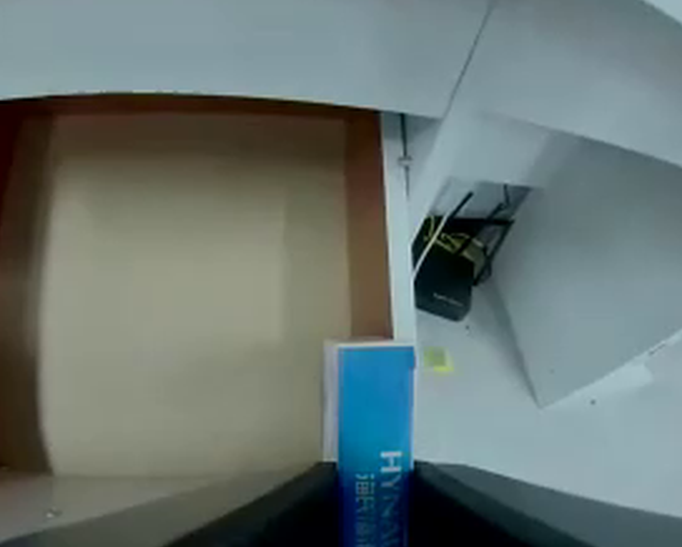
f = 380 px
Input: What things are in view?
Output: A drawer, a blue and white box, gripper fingers, a black device with cables, and a small yellow item
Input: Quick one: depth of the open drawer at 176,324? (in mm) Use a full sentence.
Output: The camera sees the open drawer at 176,324 at a depth of 299 millimeters.
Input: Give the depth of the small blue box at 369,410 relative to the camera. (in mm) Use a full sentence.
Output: In camera coordinates, the small blue box at 369,410 has a depth of 101 millimeters.
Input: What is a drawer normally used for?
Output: Storing things
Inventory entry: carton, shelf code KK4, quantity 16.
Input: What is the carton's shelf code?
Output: The carton's shelf code is KK4.
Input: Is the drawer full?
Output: No, it looks empty
